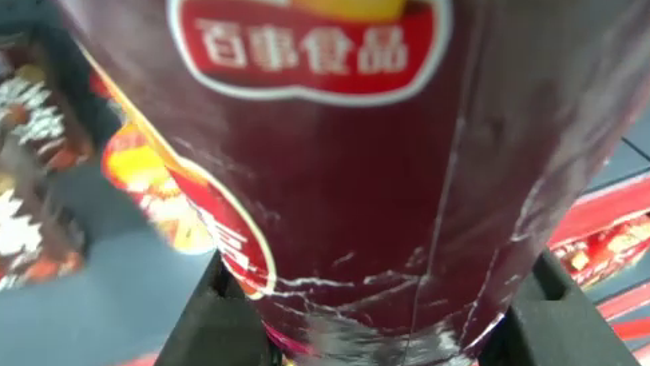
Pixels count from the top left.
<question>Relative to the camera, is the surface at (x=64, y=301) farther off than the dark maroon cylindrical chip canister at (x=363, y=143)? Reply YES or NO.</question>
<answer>YES.</answer>
